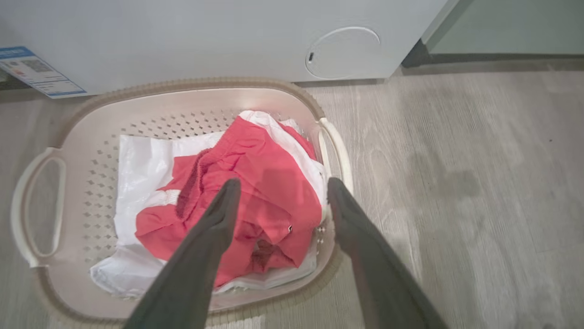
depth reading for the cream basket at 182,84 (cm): 25
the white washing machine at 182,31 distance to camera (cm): 27
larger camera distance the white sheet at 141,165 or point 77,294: white sheet at 141,165
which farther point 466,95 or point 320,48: point 466,95
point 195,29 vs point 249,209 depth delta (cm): 6
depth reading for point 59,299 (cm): 19
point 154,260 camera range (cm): 26
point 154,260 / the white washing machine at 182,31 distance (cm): 28
